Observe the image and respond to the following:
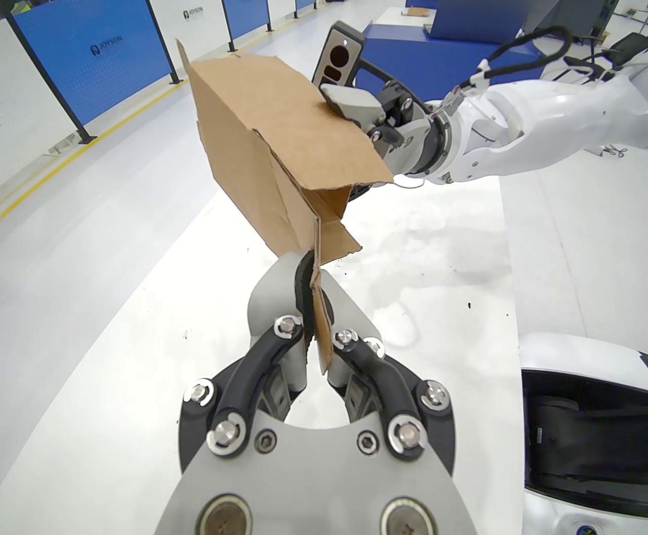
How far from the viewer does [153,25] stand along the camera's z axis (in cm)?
229.9

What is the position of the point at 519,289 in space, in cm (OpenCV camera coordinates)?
(96.0, 7.2, 110.0)

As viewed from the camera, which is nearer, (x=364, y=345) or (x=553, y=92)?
(x=364, y=345)

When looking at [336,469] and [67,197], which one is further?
[67,197]

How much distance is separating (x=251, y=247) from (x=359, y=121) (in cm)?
32.9

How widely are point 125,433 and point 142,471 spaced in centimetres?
5.2

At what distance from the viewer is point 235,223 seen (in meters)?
0.481

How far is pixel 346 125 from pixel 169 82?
3815 millimetres

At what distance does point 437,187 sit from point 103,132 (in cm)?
302.5

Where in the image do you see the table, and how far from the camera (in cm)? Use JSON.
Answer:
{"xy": [446, 263], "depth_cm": 40.7}

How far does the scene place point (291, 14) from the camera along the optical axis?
14.706 feet

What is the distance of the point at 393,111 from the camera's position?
180 millimetres

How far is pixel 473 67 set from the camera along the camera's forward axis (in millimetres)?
759

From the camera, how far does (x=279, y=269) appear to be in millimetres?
114

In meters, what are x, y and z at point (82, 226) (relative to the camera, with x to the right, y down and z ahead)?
(-1.436, -0.295, 1.413)

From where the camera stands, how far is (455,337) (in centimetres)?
33.7

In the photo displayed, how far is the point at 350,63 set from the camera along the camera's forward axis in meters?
0.213

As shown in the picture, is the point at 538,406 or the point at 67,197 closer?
the point at 538,406
